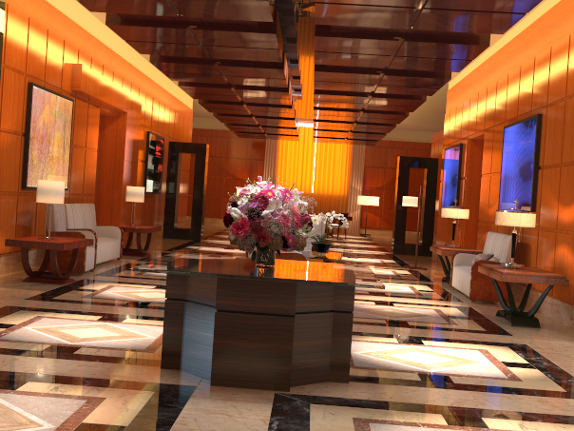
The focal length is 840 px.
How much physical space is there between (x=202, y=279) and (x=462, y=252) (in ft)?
26.4

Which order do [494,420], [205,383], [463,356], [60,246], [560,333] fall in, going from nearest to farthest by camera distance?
[494,420], [205,383], [463,356], [560,333], [60,246]

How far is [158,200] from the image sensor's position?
850 inches

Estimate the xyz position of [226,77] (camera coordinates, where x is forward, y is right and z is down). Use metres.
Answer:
(14.93, -1.07, -2.45)

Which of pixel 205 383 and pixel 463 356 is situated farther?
pixel 463 356

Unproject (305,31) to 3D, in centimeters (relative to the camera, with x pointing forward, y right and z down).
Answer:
(1470, 32, -321)

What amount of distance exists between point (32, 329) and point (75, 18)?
303 inches

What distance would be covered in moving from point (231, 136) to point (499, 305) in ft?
74.8

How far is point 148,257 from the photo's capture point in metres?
15.3

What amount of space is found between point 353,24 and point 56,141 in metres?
5.26

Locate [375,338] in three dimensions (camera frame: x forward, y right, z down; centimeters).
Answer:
(790, 83, 114)

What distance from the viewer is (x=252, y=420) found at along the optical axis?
4723 millimetres

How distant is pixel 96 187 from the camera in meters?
16.8

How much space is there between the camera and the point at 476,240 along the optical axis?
54.5ft

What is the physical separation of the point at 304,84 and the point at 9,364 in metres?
16.5

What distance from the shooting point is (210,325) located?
5.66m

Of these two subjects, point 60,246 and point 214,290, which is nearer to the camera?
point 214,290

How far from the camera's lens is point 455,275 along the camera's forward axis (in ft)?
41.6

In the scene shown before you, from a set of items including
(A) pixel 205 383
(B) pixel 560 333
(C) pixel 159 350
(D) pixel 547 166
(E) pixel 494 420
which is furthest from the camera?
(D) pixel 547 166

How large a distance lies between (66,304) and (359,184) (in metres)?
24.9

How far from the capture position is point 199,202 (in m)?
21.6

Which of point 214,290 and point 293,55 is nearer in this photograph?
point 214,290

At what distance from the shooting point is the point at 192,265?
575 cm
